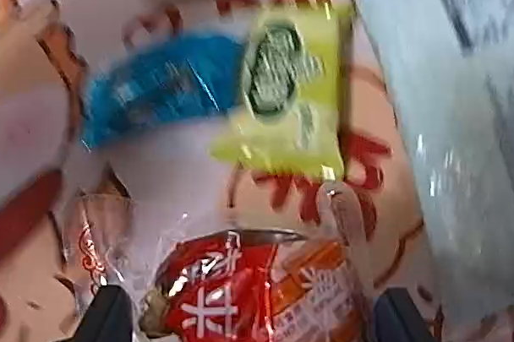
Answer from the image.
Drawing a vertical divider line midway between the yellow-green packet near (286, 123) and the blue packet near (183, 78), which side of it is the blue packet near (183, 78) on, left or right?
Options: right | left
left
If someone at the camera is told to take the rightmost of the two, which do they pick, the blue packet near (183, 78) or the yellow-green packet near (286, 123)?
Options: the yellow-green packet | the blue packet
the yellow-green packet
